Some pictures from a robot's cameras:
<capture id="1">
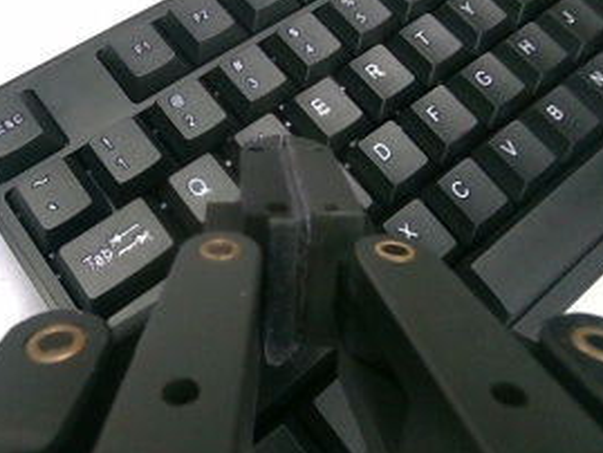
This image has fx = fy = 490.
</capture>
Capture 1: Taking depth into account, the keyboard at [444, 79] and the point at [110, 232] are ten centimetres apart.
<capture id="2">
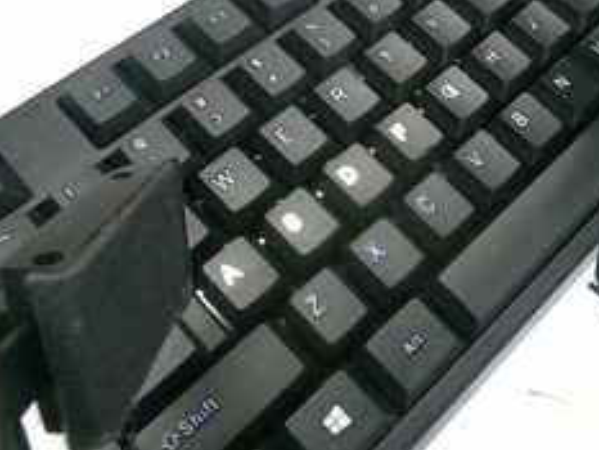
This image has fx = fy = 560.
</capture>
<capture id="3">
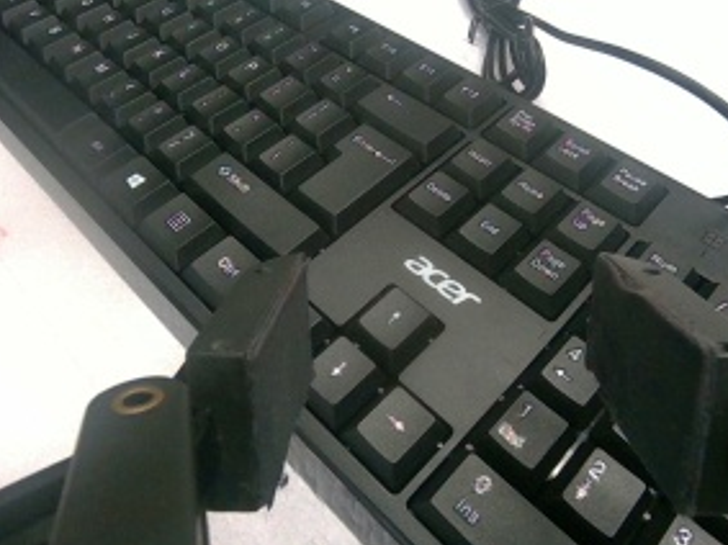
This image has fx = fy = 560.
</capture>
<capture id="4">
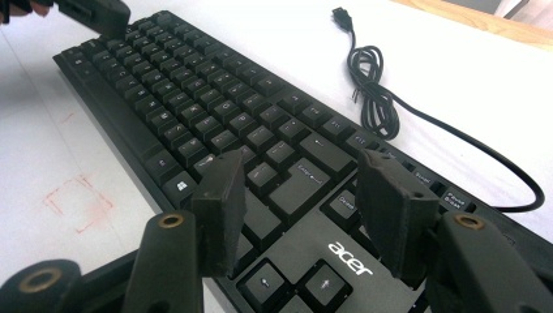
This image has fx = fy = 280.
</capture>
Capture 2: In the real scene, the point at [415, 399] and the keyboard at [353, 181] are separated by five centimetres, point to point.
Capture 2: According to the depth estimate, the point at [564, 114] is fifteen centimetres from the camera.
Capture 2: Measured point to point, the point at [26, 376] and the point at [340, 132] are ten centimetres apart.
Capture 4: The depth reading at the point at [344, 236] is fourteen centimetres.
